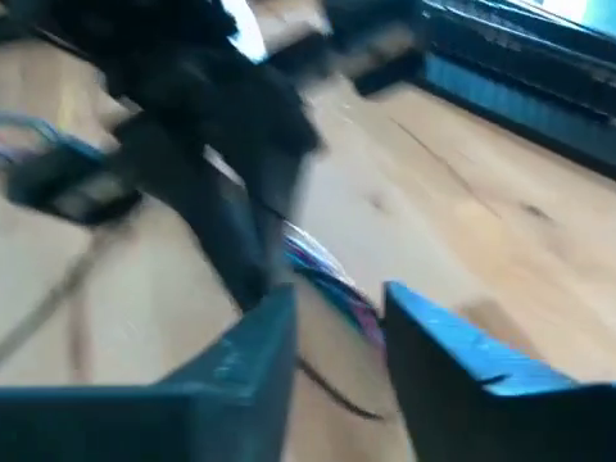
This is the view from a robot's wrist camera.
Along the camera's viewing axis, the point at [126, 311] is 22.9 centimeters out.
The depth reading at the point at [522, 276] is 23.4 centimeters.
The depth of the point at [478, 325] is 21.4 centimeters.
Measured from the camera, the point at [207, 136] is 15.5 centimeters away.
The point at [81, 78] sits 42.9 centimeters from the camera.
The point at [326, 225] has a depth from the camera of 26.9 centimeters.
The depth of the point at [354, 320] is 21.9 centimeters.
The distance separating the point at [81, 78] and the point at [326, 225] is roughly 33.3 centimeters.
